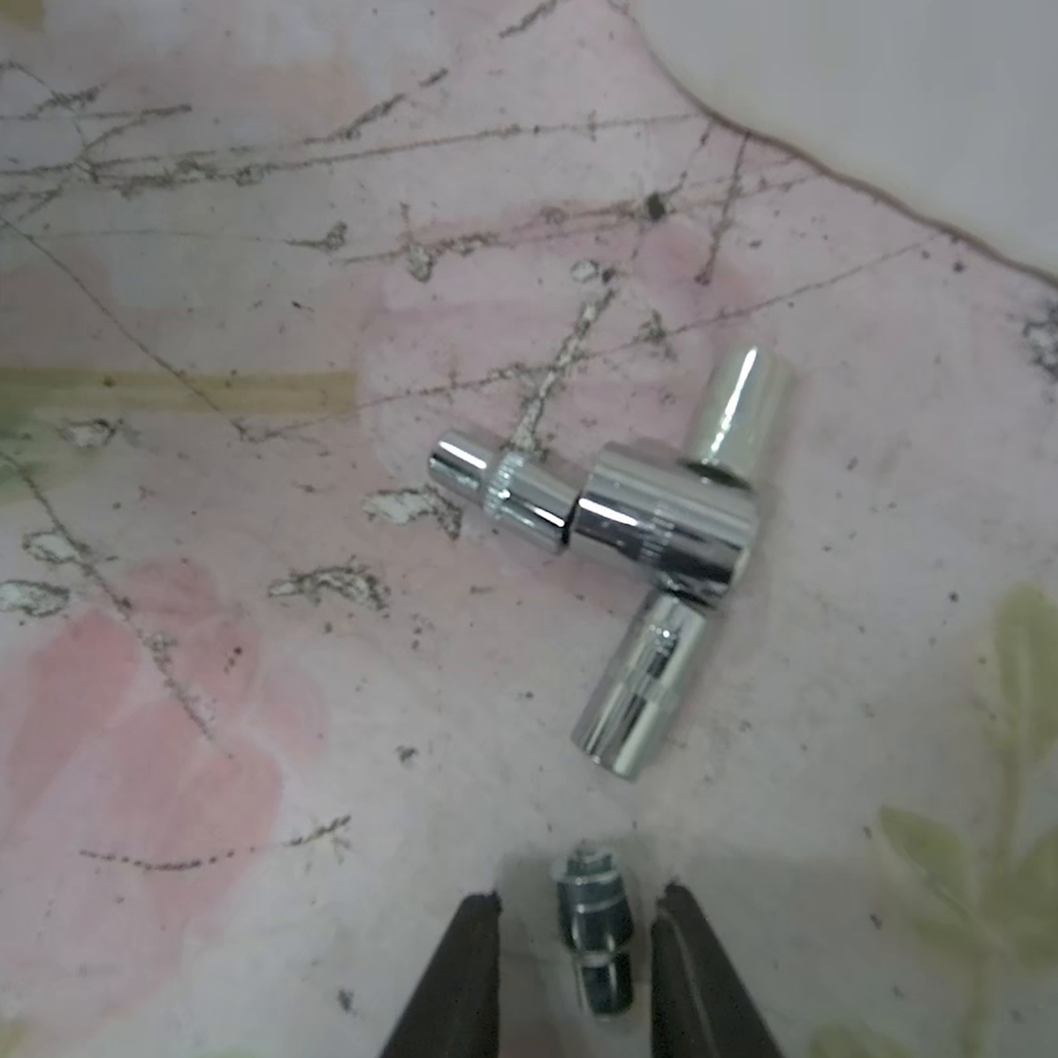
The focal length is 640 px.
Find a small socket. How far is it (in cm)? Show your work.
Pixel: (591, 924)
Edges: (561, 940), (634, 922)
Size in the image = sqrt((634 - 561)^2 + (940 - 922)^2) = 75 px
True size ≈ 1.1 cm
Depth = focal length * true size / size in the image = 640 * 1.1 / 75 = 9.4 cm
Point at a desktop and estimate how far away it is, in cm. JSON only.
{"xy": [55, 695], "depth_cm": 11.5}
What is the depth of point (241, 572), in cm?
11.6
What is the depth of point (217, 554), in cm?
11.7
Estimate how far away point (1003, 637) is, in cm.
10.1
